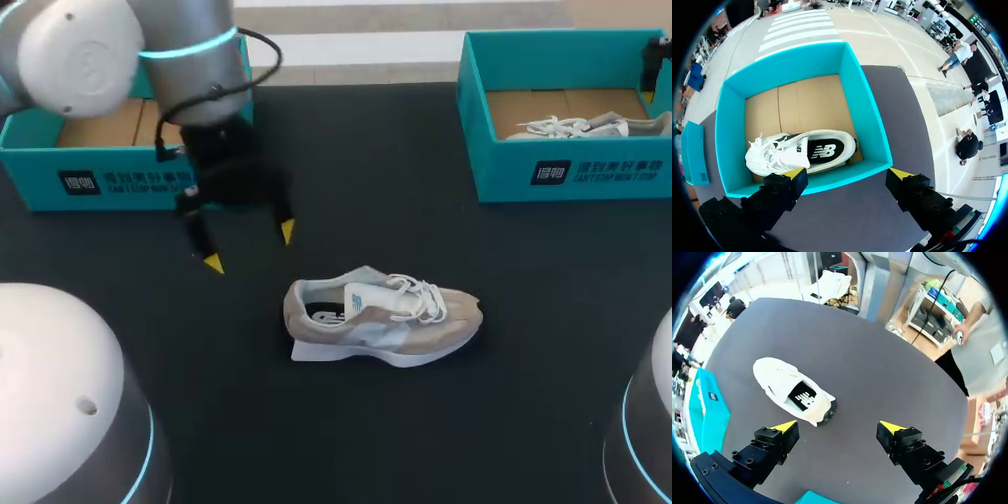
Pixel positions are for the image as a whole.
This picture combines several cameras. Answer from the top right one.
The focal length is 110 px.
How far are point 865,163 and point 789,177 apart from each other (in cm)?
18.6

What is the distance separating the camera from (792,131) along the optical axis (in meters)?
0.281

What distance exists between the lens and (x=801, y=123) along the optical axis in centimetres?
29.1

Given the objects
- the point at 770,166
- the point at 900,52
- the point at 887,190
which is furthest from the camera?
the point at 900,52

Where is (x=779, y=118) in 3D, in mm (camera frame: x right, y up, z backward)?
(-197, 30, -280)

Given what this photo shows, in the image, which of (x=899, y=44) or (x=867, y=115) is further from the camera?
(x=899, y=44)

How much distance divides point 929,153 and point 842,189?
0.384m

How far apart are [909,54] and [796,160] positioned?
2.621 meters

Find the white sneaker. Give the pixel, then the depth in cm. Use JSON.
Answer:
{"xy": [800, 152], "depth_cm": 17.7}

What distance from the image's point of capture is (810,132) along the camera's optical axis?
0.201 metres

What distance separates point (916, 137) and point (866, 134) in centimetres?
24.9

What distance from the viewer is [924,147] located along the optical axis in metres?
0.363

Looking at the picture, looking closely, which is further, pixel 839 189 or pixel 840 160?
pixel 839 189

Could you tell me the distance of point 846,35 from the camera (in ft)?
4.822

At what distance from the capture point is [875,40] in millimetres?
1565

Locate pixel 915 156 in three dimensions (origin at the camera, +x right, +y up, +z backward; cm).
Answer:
(24.8, -10.1, -34.4)

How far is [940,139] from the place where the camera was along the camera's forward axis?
1.373 meters

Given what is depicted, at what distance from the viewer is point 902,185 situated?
7.3 centimetres
